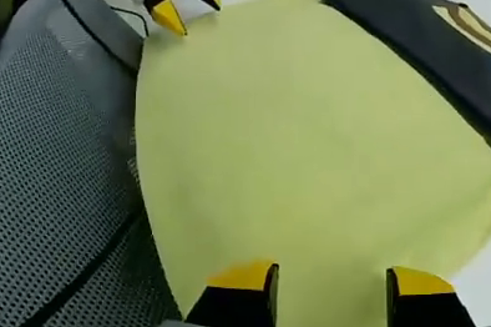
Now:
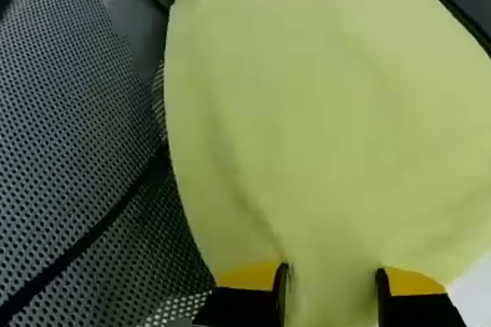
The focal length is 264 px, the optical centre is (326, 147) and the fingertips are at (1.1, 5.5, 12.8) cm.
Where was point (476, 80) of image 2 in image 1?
[424, 114]
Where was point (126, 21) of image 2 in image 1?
[97, 83]
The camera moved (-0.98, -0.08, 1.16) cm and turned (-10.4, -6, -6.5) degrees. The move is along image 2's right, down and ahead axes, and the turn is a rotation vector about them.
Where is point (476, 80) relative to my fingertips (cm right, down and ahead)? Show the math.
Same point in image 1: (424, 114)
Lens distortion: too large to triangulate
Depth ≈ 16.5 cm
Right of the camera ≈ 10.9 cm
Down from the camera ≈ -4.8 cm
From the fingertips = (right, down, depth) - fingertips = (10.9, -4.8, 16.5) - (1.1, 5.5, 12.8) = (9.8, -10.3, 3.7) cm
Between the fingers? no
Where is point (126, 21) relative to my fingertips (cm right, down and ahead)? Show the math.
Same point in image 1: (97, 83)
Lens distortion: too large to triangulate
Depth ≈ 15.6 cm
Right of the camera ≈ -17.1 cm
Down from the camera ≈ -10.7 cm
From the fingertips = (right, down, depth) - fingertips = (-17.1, -10.7, 15.6) - (1.1, 5.5, 12.8) = (-18.2, -16.2, 2.8) cm
Between the fingers? no
